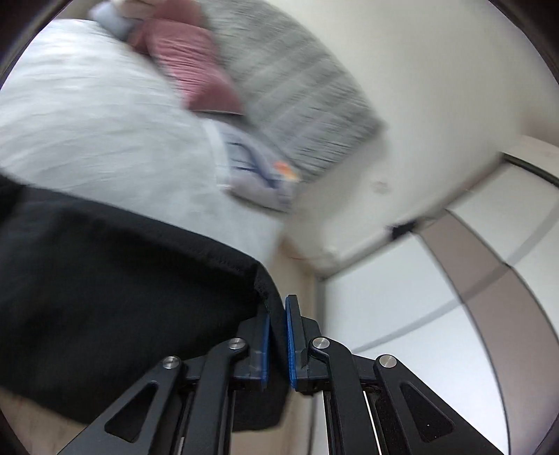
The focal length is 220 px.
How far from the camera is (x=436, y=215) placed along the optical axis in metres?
1.184

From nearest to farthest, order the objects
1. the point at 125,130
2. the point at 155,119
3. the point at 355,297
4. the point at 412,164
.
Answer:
1. the point at 125,130
2. the point at 155,119
3. the point at 412,164
4. the point at 355,297

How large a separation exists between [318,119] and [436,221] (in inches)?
39.03

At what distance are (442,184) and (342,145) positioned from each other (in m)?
0.745

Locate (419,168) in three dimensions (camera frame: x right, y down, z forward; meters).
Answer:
(0.843, -0.454, 1.054)

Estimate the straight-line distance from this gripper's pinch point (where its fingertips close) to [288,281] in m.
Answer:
1.301

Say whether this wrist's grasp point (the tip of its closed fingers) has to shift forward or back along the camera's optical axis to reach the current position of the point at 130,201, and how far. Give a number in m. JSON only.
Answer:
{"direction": "forward", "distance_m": 0.167}

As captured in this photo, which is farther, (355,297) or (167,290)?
(355,297)

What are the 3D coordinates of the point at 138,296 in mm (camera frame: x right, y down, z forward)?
(-93, 35, 117)

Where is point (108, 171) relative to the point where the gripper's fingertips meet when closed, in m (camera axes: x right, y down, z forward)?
(-0.305, -0.163, 0.146)

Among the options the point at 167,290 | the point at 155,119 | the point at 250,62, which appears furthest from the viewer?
the point at 250,62

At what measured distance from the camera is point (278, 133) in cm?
98.2

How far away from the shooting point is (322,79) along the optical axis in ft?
2.643

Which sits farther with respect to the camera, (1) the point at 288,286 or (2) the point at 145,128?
(1) the point at 288,286

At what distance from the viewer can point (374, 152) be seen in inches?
41.69

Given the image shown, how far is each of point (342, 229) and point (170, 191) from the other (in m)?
1.170

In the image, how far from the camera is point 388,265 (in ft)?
4.203

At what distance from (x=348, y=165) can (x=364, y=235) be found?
0.495 meters

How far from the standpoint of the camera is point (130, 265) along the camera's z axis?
11.9 centimetres

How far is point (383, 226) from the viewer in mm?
1320

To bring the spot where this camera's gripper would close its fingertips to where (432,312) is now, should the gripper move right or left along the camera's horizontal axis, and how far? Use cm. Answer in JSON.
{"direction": "right", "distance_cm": 74.4}

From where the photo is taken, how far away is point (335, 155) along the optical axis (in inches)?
41.79

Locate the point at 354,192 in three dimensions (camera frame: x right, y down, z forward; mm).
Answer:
(449, -305, 1219)

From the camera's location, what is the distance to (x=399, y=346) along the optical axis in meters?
0.846

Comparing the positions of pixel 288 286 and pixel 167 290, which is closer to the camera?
pixel 167 290

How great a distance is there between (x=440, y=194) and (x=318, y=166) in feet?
2.821

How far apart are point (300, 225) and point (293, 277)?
0.364 meters
